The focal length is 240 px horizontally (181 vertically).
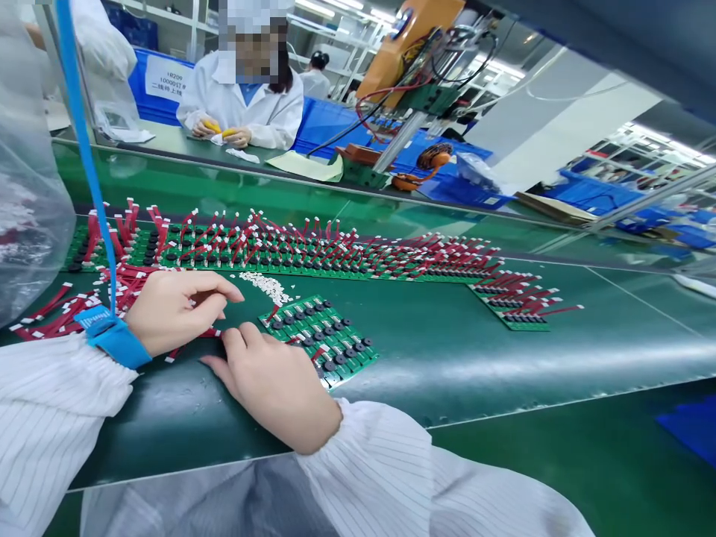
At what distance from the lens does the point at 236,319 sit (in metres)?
0.24

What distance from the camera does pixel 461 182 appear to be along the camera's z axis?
1252mm

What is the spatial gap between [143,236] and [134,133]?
0.49m

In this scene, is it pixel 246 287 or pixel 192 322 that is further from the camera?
pixel 246 287

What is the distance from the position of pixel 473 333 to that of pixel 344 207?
0.68 m

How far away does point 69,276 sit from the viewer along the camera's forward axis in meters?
0.16

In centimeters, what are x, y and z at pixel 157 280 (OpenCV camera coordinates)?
(-13.0, 1.1, 12.3)

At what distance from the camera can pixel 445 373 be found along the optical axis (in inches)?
13.62

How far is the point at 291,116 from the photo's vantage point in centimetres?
84.9

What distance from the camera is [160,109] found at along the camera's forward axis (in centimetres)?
102.6

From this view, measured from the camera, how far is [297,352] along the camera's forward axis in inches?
7.82

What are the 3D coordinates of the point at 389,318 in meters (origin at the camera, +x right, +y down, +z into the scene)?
(0.037, 0.091, 0.370)

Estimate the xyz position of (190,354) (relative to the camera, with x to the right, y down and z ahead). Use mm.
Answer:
(-162, 119, 198)

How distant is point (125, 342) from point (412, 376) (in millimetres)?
299

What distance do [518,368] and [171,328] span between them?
457 millimetres

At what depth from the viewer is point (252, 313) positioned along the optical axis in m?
0.25

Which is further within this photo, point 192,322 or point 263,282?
point 263,282

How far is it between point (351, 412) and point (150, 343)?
15.9cm

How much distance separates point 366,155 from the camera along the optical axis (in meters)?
0.85

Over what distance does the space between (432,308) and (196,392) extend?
1.213 feet
